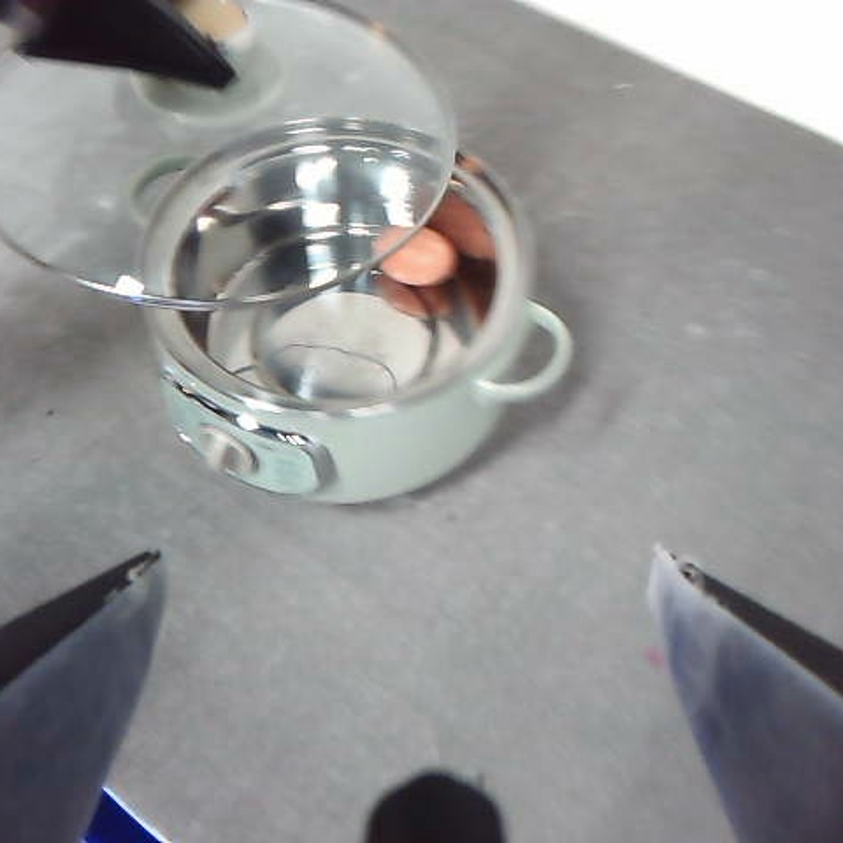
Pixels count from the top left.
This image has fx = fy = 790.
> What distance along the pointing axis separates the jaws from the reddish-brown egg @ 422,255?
445 mm from the fingertips.
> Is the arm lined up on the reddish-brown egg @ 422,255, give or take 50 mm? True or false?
true
